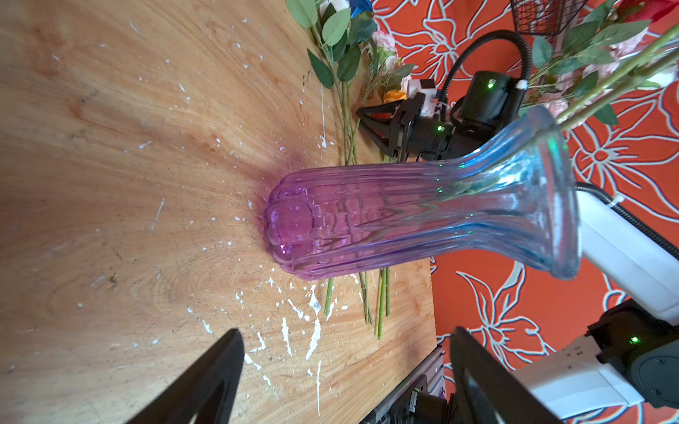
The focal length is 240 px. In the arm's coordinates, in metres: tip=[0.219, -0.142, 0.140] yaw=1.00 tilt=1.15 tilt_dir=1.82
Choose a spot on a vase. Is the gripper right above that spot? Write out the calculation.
Vase: at (357, 218)
Going straight down, the gripper lands at: (179, 313)
Offset right in the picture ~ 0.070 m
Offset up in the picture ~ 0.063 m
Picture right, in the arm's axes = (cos(yaw), sin(yaw)) = (cos(1.00), sin(1.00)) = (0.540, 0.841)
Picture up, in the arm's axes = (-sin(yaw), cos(yaw)) = (-0.841, 0.540)
Move = offset right * picture right + offset up * picture up = 0.070 * (0.540, 0.841) + 0.063 * (-0.841, 0.540) = (-0.015, 0.093) m
Goal = tip + move = (0.219, -0.142) + (-0.015, 0.093) = (0.204, -0.049) m
Distance to move = sqrt((-0.015)**2 + 0.093**2) = 0.094 m
Lined up (within 0.02 m)? 0.094 >= 0.02, so no
